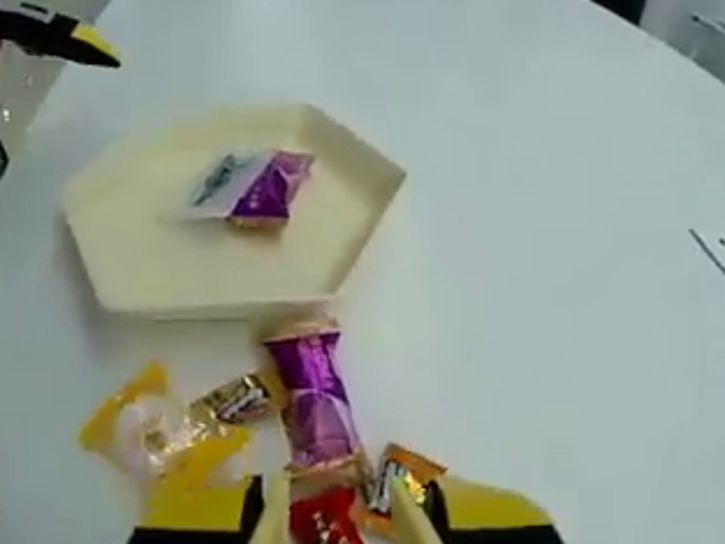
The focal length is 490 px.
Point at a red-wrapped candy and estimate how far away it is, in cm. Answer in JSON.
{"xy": [320, 522], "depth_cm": 17.4}
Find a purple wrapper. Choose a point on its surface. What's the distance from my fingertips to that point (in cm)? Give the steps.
Where the fingertips would meet: at (388, 470), depth ≈ 12.8 cm
Purple wrapper: at (316, 417), depth ≈ 20.2 cm
Ahead = object depth - fingertip depth = 20.2 - 12.8 = 7.4 cm
Right of the fingertips ≈ -2.5 cm
Down from the fingertips ≈ 0.7 cm
Straight-line distance = sqrt(ahead^2 + right^2 + down^2) = sqrt(7.4^2 + (-2.5)^2 + 0.7^2) = 7.8 cm
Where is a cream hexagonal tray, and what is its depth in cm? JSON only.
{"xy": [160, 265], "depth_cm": 27.4}
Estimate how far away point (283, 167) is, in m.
0.32
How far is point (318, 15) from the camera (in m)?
0.65
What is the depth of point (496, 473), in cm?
20.5
